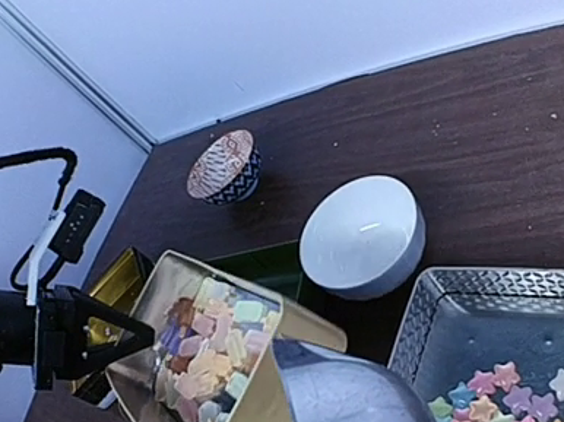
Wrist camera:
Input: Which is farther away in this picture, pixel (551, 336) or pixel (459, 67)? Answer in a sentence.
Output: Between pixel (551, 336) and pixel (459, 67), the one lying at greater depth is pixel (459, 67).
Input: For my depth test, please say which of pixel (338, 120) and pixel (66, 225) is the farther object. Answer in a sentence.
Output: When pixel (338, 120) and pixel (66, 225) are compared by camera distance, the farther is pixel (338, 120).
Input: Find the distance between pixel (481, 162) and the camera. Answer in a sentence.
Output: The scene depth at pixel (481, 162) is 471 millimeters.
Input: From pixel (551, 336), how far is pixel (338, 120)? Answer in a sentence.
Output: The direct distance between pixel (551, 336) and pixel (338, 120) works out to 422 millimeters.
